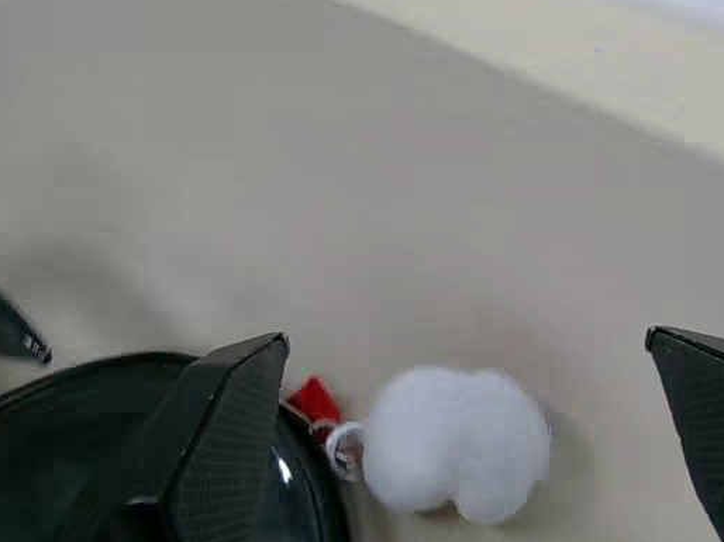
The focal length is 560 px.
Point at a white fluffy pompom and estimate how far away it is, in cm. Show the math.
Position in the image: (457, 437)
Edge pixels: (366, 439), (550, 451)
Size in pixels = √((550 - 366)² + (451 - 439)²) = 184 px
Actual size ≈ 6.4 cm
Distance from the camera = focal length · actual size / size in pixels = 560 · 6.4 / 184 = 19.5 cm
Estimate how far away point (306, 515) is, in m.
0.19
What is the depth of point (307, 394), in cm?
22.2
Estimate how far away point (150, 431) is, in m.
0.07
